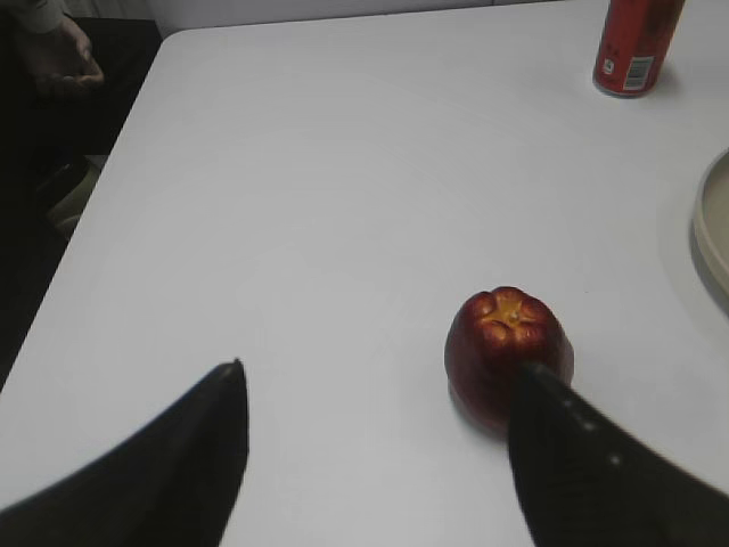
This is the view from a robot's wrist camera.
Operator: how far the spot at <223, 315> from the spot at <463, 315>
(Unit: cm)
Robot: Just about 19cm.
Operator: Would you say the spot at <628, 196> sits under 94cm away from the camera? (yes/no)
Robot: yes
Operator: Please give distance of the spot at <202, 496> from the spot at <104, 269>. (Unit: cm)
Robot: Just about 41cm.
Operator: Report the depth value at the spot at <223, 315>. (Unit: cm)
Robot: 41cm.
